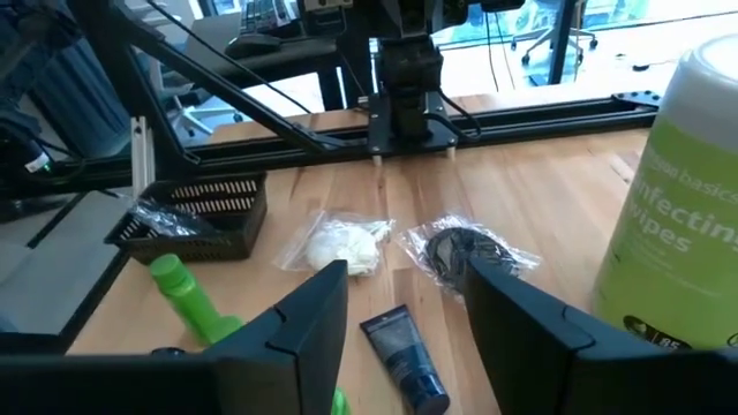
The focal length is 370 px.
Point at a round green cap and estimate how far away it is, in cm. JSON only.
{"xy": [170, 272], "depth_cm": 28.4}
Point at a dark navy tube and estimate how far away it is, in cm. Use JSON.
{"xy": [390, 330], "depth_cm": 31.8}
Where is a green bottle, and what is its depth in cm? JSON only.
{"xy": [201, 310], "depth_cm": 30.8}
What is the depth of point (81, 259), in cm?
171.3
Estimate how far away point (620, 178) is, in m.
0.456
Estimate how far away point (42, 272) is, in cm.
167.5
